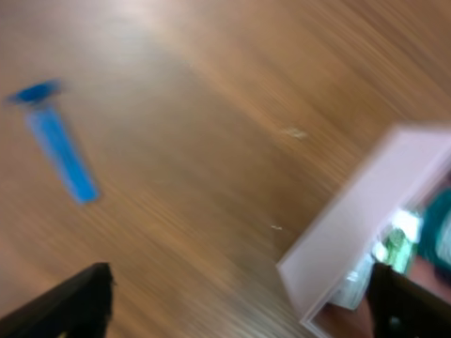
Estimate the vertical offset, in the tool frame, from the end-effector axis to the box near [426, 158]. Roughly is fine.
down: 3 centimetres
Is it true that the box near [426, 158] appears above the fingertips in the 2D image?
yes
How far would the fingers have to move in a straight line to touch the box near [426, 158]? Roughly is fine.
23 centimetres
